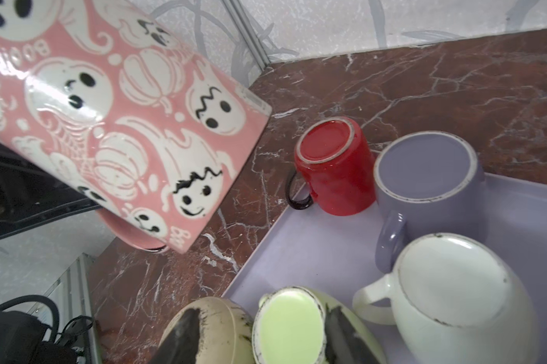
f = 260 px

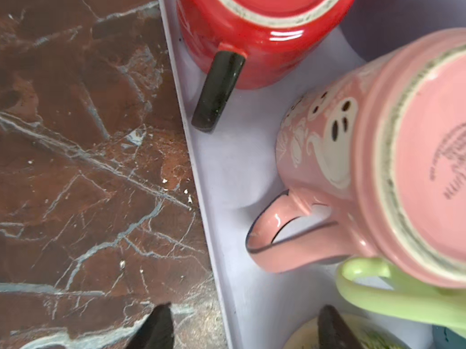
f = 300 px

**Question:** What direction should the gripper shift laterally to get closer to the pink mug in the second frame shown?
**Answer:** Right.

